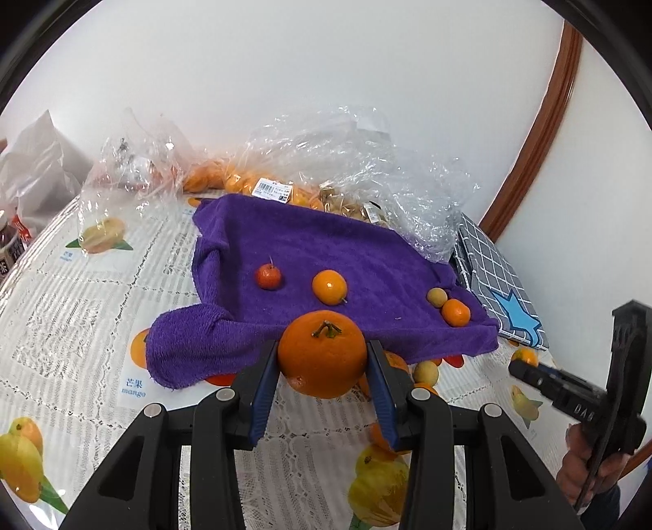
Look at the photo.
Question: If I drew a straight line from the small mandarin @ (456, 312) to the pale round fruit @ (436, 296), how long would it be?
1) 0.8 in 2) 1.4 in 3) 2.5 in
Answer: 2) 1.4 in

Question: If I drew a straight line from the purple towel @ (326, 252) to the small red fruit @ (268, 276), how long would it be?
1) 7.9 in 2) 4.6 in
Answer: 2) 4.6 in

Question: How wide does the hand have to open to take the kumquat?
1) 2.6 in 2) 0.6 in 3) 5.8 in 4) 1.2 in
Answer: 4) 1.2 in

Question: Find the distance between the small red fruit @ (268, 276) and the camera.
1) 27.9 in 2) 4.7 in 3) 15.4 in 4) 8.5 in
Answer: 4) 8.5 in

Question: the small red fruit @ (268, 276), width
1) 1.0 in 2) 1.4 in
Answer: 1) 1.0 in

